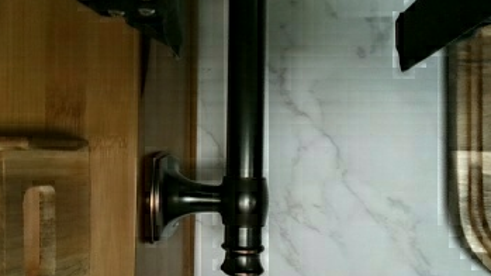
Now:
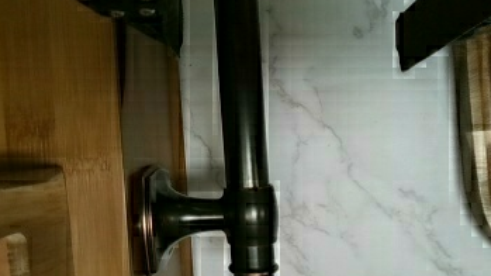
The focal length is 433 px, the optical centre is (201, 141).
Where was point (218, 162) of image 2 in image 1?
[224, 157]
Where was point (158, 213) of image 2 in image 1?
[165, 193]
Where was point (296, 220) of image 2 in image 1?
[291, 217]
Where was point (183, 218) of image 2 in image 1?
[185, 199]
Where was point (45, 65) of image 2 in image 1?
[83, 57]
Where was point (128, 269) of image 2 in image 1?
[134, 232]
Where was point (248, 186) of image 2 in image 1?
[244, 176]
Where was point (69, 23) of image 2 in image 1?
[105, 24]
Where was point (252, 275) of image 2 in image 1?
[240, 252]
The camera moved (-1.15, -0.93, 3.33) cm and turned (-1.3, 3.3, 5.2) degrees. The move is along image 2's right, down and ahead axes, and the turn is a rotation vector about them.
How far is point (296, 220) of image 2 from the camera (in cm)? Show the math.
In image 1: (291, 217)
Lens distortion: small
Corrected for the turn = (291, 217) rotated by (1.3, -3.3, -5.2) degrees = (271, 199)
Shift in x = 271 - 296 = -25 px
Pixels from centre = 271 - 201 = 70 px
Depth = (focal length * move right - pixels from centre * move ahead) / shift = (433 * (-1.15) - 70 * 3.33) / (-25) = (-497.95 - 233.1) / (-25) = -731.05 / (-25) = 29.2 cm
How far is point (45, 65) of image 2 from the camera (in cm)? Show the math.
In image 1: (83, 57)
Lens distortion: small
Corrected for the turn = (83, 57) rotated by (1.3, -3.3, -5.2) degrees = (47, 58)
Shift in y = 58 - 65 = -7 px, too small to triangulate
Depth by eye: about 17.4 cm
